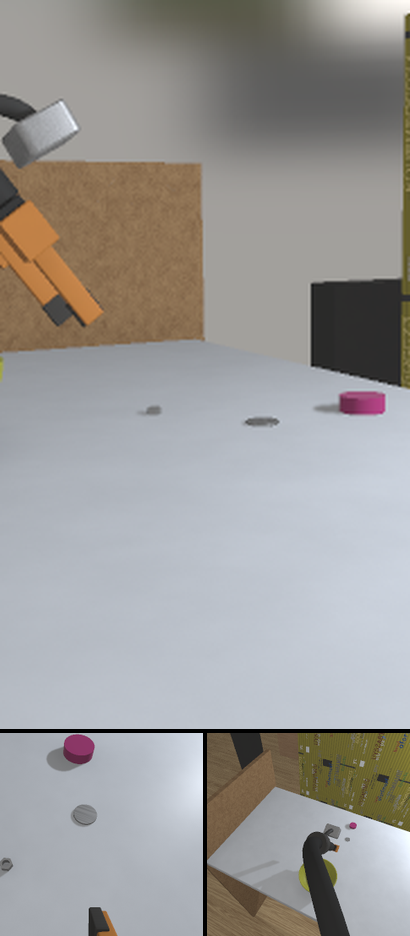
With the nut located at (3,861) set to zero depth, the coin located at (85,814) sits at 44mm.
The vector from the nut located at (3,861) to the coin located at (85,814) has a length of 89mm.
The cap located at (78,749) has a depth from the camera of 262mm.
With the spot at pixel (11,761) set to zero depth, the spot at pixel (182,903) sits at -38mm.
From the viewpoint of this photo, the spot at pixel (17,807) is 221mm away.
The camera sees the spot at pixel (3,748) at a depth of 255mm.
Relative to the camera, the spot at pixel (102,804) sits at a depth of 246mm.
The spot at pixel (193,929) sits 201mm from the camera.
